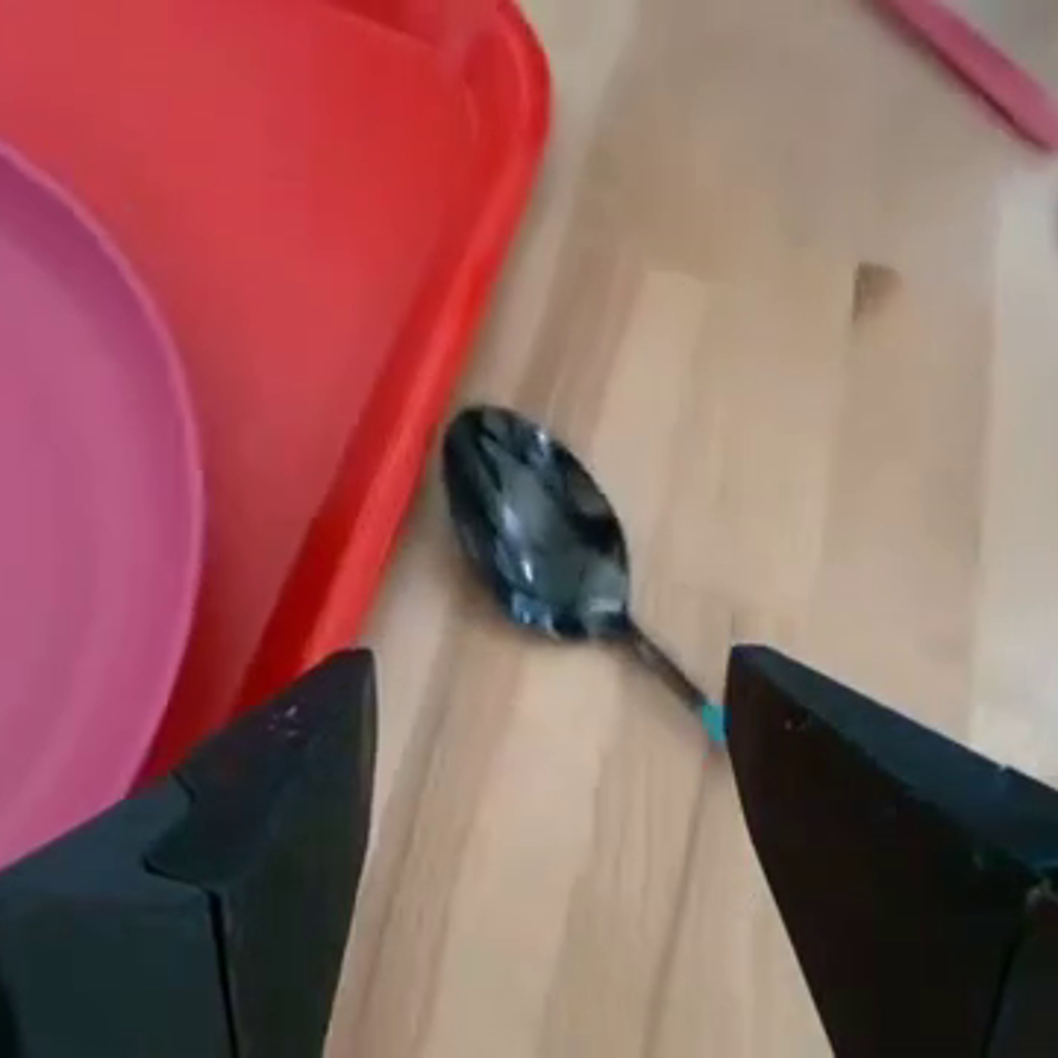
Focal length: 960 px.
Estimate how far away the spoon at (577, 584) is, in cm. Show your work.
Actual size ≈ 3.3 cm
Edges: (518, 622), (628, 553)
Size in pixels = √((628 − 518)² + (622 − 553)²) = 130 px
Depth = focal length × actual size ÷ size in pixels = 960 × 3.3 ÷ 130 = 24.4 cm
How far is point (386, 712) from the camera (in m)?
0.23
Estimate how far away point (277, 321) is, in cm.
26.0
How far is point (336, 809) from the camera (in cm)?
9.0
